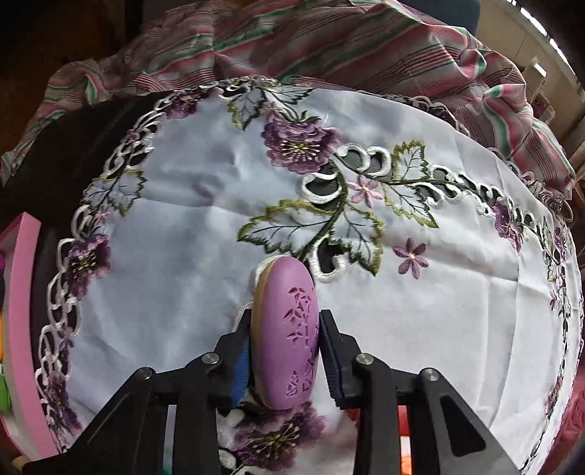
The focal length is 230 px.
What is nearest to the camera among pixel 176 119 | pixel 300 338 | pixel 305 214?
pixel 300 338

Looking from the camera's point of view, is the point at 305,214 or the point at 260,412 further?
the point at 305,214

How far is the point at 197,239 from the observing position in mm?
137

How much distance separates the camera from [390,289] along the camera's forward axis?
134 mm

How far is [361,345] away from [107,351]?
17.1cm

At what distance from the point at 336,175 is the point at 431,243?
8.7 cm

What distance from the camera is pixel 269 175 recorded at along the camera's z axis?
6.23 inches

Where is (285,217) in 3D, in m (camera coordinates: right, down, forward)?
(-0.005, -0.013, 0.147)

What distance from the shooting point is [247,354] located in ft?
0.269

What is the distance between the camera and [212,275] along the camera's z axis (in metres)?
0.130

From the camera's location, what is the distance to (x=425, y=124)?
0.189 m

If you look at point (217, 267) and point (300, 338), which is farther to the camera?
point (217, 267)

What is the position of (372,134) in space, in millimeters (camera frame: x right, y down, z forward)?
(71, -93, 180)

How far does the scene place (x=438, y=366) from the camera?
4.49 inches

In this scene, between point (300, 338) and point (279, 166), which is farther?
point (279, 166)

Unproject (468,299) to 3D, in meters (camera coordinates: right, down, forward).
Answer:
(0.137, 0.044, 0.132)

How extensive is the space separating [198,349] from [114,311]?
69 mm

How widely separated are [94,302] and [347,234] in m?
0.189

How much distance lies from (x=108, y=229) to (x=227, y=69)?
0.339 metres

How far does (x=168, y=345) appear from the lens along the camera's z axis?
0.364 feet

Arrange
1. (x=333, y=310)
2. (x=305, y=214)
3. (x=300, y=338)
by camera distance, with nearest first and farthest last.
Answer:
(x=300, y=338)
(x=333, y=310)
(x=305, y=214)

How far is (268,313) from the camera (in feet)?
0.294

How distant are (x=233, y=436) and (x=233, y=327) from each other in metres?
0.071
